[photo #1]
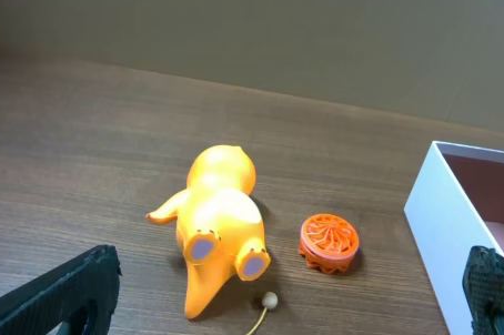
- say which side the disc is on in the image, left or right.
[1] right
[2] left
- [1]
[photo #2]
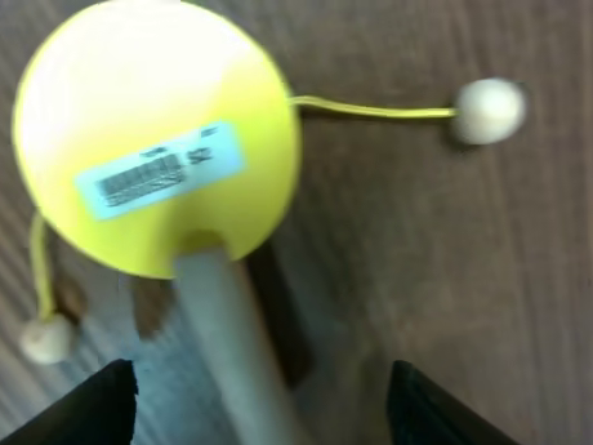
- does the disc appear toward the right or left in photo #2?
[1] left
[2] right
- [1]
